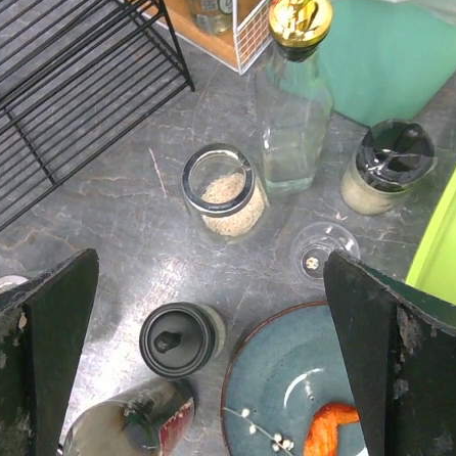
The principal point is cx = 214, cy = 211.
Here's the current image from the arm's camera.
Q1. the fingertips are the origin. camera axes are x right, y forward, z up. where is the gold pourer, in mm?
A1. 48, 61, 124

